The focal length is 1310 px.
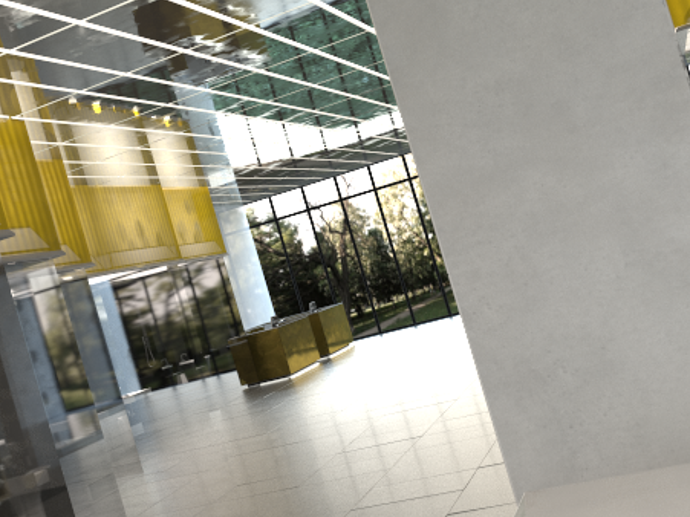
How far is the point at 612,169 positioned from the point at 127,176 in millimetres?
21792

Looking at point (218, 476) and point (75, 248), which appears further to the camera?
point (75, 248)

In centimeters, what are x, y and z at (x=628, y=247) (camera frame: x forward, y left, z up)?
(905, -165, 6)

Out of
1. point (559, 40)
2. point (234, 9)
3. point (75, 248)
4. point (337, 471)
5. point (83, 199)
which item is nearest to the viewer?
point (559, 40)

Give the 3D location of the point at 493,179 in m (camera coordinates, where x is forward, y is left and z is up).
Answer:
(9.18, -0.89, 0.50)

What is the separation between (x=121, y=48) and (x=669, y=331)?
29.2ft

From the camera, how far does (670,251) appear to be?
9002 mm

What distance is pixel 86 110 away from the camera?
19553mm

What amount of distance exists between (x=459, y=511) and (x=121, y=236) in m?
17.7

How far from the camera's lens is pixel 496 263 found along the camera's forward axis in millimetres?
9204

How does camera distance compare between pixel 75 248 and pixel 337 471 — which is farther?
pixel 75 248

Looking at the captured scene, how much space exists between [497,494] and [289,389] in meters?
20.7

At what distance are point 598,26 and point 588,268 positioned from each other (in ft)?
4.87

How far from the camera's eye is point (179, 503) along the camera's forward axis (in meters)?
18.6

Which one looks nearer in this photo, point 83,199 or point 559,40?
point 559,40

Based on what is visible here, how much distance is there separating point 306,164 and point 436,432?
21.9m

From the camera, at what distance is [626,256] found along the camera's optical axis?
29.7 ft

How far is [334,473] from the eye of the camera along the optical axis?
713 inches

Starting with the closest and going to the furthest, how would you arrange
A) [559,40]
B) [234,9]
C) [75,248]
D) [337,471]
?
[559,40]
[234,9]
[337,471]
[75,248]

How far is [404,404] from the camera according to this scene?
24.4 meters

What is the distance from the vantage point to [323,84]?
25018 mm

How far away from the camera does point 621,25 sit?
8996mm

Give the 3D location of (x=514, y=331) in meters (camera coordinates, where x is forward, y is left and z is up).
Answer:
(9.20, -1.03, -0.48)
